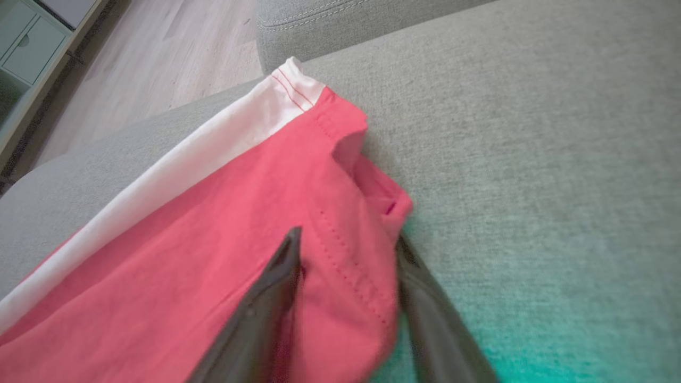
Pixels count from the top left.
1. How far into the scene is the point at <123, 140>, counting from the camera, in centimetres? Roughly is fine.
23 centimetres
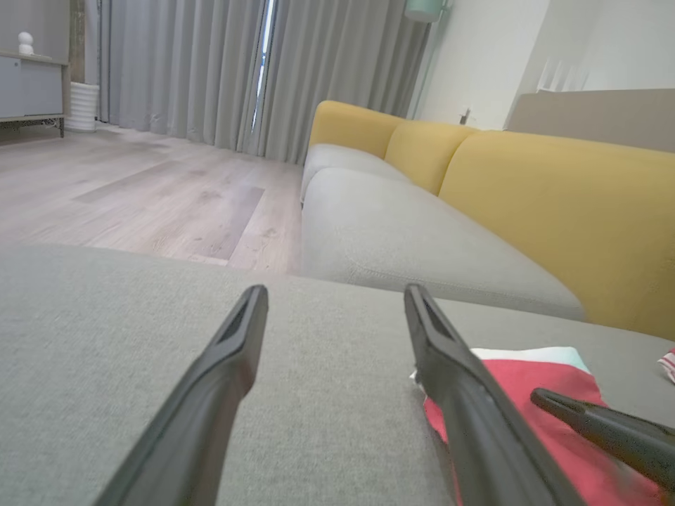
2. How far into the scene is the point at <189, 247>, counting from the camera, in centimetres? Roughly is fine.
126 centimetres
